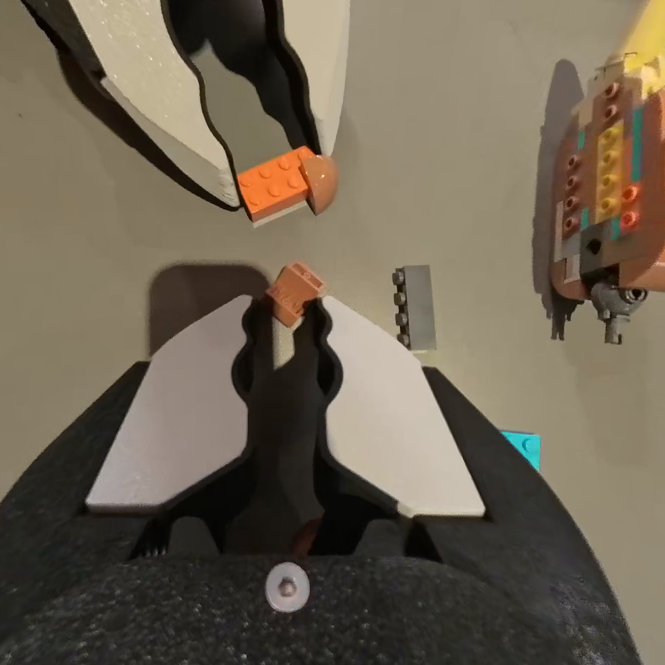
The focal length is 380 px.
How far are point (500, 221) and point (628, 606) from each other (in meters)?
0.15

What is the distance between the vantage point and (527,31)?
0.17m

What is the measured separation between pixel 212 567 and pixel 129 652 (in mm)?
12

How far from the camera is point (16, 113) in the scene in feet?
0.45

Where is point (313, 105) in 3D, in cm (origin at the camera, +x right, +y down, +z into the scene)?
(-0.7, -7.6, 12.5)

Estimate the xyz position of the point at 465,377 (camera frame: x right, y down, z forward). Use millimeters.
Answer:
(50, 17, 154)

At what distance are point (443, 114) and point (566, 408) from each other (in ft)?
0.42

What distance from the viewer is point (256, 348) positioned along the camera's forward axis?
14.4 cm

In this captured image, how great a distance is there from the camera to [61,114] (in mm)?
140

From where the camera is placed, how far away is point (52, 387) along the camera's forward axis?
5.20 inches

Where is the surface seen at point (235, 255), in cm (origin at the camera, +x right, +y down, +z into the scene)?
(-4.0, -3.1, 14.6)

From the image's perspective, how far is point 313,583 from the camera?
0.169 ft

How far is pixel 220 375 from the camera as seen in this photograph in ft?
0.29

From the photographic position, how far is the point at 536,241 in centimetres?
16.2

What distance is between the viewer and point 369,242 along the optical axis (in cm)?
15.3
